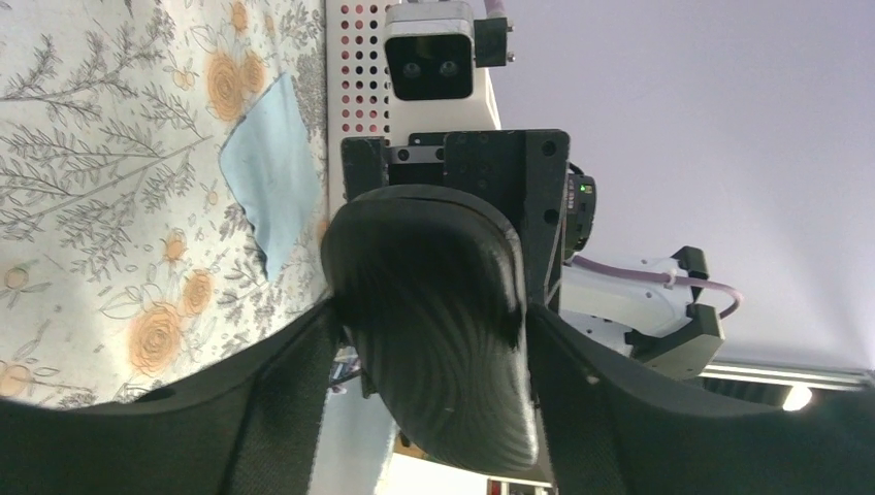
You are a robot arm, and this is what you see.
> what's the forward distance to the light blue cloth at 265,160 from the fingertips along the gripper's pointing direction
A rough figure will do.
about 211mm
